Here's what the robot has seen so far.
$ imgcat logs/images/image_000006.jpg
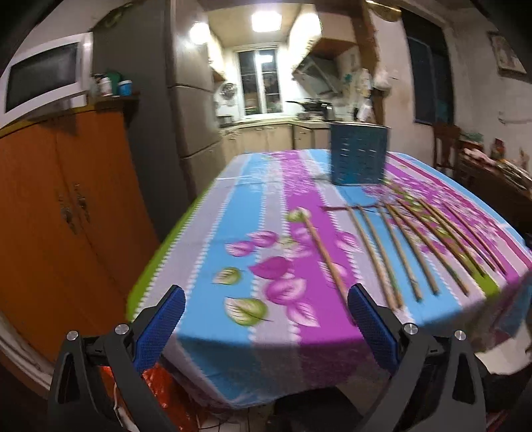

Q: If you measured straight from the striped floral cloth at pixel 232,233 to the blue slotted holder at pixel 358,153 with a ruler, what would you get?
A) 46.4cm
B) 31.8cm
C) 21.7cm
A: B
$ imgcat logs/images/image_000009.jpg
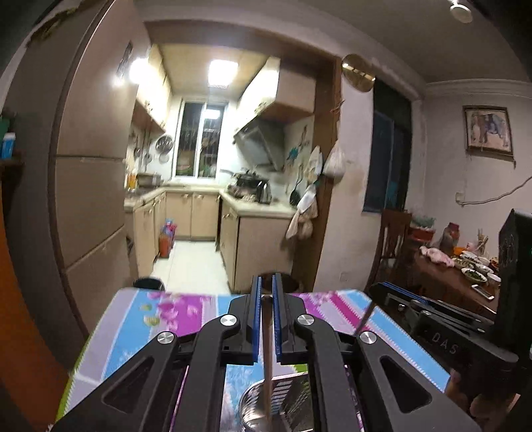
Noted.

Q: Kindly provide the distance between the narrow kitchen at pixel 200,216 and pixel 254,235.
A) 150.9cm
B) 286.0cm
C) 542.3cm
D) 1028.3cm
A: A
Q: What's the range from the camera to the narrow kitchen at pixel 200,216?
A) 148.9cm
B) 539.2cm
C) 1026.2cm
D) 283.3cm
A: D
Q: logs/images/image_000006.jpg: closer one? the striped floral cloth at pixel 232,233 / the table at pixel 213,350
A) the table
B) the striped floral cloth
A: A
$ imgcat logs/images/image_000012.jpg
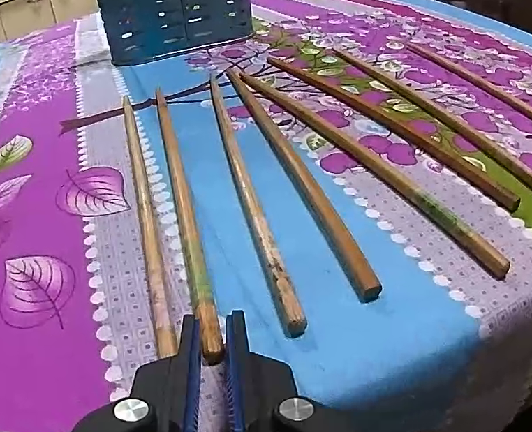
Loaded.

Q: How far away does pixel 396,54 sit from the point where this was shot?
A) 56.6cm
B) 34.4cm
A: B
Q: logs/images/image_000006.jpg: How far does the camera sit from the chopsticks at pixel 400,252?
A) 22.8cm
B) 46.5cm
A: A
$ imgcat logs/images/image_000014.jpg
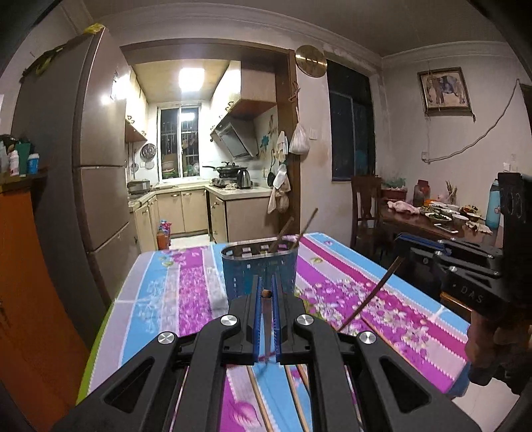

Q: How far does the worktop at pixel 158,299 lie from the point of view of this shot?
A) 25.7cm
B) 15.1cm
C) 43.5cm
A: C
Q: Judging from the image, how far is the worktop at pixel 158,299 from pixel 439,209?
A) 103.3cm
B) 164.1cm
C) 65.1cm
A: B
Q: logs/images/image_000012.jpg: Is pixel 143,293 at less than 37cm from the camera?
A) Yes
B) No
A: A
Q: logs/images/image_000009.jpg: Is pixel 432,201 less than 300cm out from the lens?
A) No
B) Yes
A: B
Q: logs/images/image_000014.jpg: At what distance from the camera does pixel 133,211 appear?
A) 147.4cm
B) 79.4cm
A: A
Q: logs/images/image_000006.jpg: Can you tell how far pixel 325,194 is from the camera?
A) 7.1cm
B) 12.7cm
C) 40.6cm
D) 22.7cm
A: C
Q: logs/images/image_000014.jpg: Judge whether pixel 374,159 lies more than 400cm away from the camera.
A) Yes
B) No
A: B
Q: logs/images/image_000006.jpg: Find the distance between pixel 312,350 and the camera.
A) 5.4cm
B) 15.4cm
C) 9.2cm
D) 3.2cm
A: B
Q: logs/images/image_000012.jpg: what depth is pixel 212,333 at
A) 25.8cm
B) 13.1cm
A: B
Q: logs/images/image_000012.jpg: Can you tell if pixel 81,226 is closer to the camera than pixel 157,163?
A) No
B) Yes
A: B
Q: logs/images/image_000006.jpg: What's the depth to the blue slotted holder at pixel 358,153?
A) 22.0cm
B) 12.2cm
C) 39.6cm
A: C
